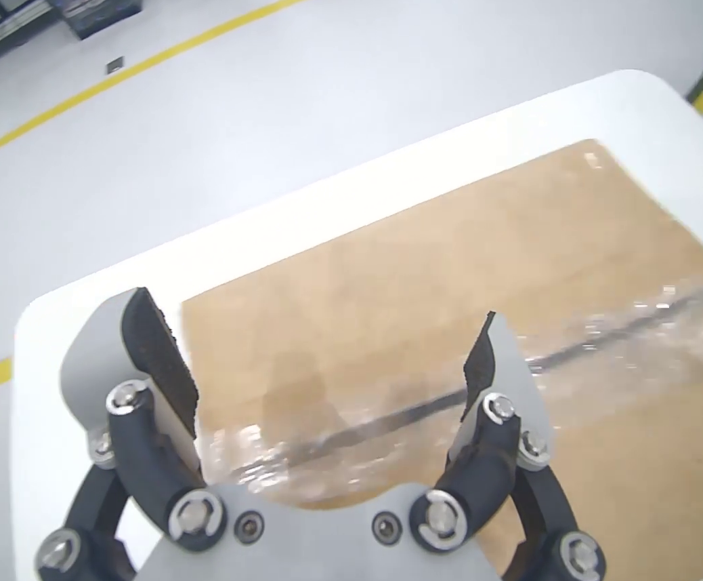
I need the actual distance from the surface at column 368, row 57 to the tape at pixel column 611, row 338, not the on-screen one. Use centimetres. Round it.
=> about 162 centimetres
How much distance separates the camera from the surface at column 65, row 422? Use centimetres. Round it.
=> about 36 centimetres
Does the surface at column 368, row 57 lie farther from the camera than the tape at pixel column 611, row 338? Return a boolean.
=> true
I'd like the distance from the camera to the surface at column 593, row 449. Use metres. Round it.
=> about 0.16 metres
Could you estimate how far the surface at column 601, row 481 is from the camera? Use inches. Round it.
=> about 6 inches
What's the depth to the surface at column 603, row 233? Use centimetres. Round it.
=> about 20 centimetres
